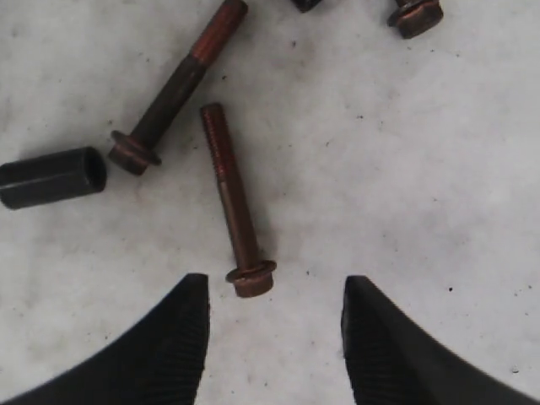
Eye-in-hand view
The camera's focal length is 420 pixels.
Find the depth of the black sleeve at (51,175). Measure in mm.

~151 mm

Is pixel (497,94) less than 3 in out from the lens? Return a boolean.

False

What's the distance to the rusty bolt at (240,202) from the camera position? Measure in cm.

~15.9 cm

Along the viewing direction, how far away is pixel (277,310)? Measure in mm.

~174 mm

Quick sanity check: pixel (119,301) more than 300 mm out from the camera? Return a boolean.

False

